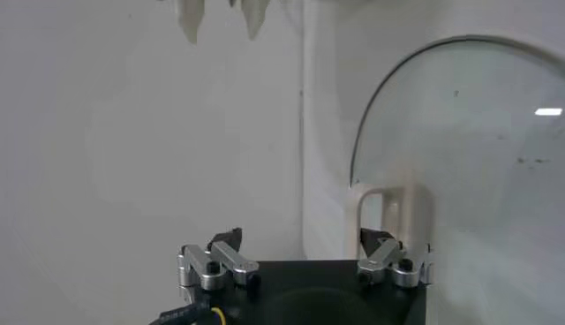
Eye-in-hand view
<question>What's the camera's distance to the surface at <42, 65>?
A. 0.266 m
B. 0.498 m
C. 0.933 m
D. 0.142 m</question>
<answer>B</answer>
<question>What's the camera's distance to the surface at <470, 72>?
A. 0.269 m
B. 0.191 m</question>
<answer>B</answer>
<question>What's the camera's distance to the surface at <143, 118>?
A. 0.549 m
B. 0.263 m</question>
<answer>A</answer>
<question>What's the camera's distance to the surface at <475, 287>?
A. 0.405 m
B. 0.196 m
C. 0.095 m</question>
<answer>B</answer>
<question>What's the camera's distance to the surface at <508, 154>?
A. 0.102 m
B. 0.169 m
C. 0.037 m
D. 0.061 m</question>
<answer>B</answer>
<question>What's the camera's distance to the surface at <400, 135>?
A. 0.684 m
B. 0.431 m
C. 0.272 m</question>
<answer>C</answer>
